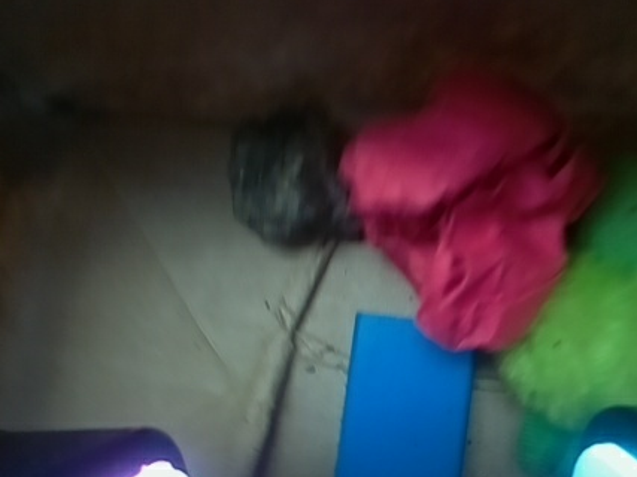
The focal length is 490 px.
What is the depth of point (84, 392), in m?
0.14
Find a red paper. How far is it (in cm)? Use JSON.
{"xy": [472, 212], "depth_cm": 9.2}
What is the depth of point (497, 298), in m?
0.09
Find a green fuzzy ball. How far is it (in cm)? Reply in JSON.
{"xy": [628, 331], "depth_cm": 8.9}
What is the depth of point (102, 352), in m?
0.14
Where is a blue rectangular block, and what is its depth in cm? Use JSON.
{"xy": [400, 444], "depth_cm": 11.4}
